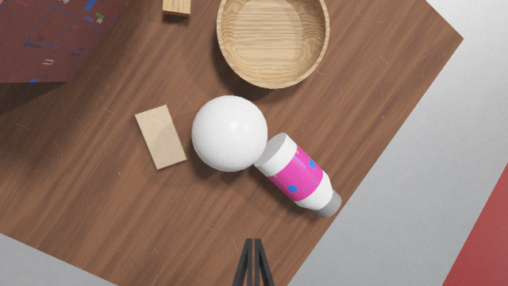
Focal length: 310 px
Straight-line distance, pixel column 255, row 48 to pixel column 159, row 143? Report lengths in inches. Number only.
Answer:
5.0
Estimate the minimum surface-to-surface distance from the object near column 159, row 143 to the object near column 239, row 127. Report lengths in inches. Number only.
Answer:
0.8
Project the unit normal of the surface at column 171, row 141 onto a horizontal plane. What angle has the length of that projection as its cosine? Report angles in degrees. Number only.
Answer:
90
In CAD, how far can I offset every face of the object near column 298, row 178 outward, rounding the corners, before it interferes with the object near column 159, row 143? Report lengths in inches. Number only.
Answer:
2.5
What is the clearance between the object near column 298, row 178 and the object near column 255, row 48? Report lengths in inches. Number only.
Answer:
1.7
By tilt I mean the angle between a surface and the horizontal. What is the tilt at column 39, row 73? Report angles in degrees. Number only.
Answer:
90
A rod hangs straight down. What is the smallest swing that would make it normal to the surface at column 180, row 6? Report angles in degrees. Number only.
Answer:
0
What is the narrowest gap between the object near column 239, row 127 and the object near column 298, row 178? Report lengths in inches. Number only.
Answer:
0.3
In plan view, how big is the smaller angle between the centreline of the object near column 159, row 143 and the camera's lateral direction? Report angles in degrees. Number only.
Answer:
72
